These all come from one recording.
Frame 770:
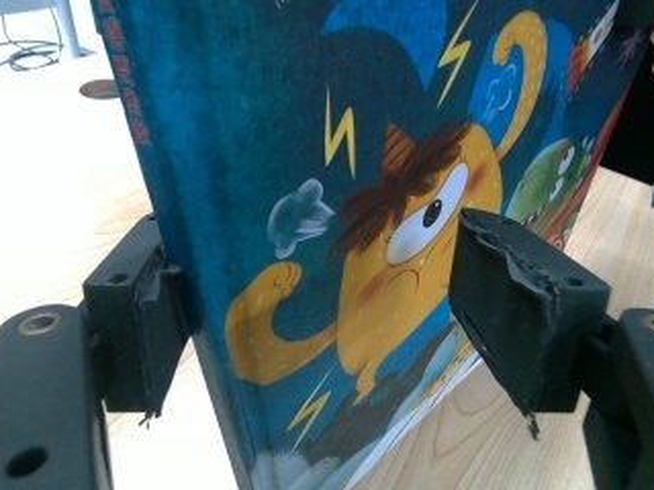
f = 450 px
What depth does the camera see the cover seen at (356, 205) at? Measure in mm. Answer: 94mm
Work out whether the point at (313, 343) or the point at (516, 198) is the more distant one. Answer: The point at (516, 198)
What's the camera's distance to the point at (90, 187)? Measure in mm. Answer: 311mm
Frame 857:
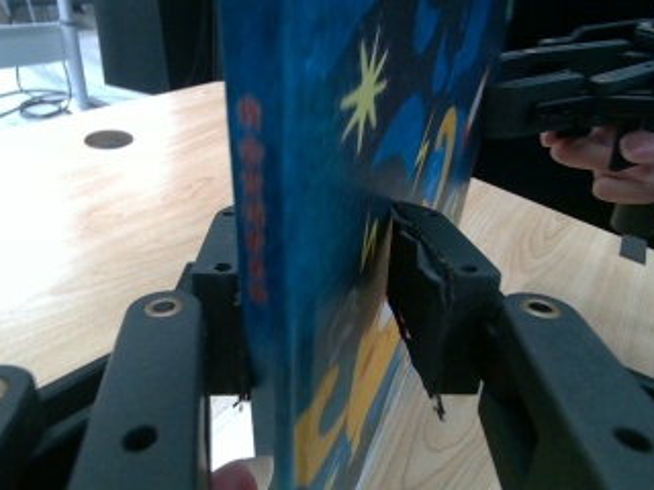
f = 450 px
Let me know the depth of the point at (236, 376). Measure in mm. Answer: 81mm
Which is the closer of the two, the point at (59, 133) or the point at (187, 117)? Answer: The point at (59, 133)
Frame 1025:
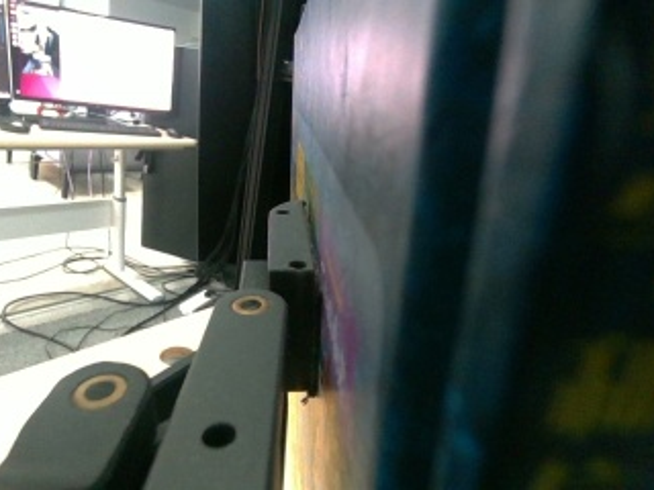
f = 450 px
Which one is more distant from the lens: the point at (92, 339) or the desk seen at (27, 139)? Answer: The point at (92, 339)
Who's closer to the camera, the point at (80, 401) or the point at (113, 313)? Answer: The point at (80, 401)
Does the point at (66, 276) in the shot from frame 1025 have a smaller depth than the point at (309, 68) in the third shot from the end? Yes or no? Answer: No
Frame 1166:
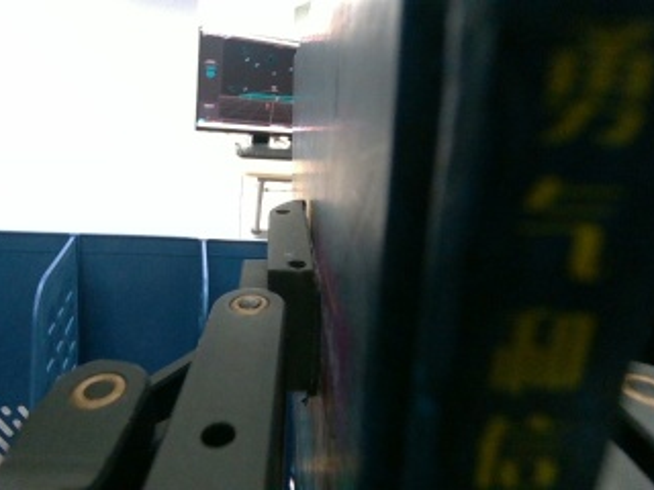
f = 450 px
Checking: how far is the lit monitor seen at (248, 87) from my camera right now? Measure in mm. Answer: 1616mm
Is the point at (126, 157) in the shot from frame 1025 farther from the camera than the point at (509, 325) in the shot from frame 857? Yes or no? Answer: Yes
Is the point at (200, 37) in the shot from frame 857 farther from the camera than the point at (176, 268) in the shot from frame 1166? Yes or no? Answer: Yes
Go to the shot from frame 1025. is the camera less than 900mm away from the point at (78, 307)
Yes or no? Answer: No
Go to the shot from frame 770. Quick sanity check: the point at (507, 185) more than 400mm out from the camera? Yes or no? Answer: No
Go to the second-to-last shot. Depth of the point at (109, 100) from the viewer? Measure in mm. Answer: 1771mm
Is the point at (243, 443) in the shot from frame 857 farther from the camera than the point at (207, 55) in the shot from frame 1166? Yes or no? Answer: No
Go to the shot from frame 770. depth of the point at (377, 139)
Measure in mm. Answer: 90mm
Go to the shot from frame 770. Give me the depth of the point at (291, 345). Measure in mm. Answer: 98mm
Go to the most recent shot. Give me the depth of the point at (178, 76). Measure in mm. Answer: 1488mm
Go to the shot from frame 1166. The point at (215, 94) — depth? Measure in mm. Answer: 1559mm
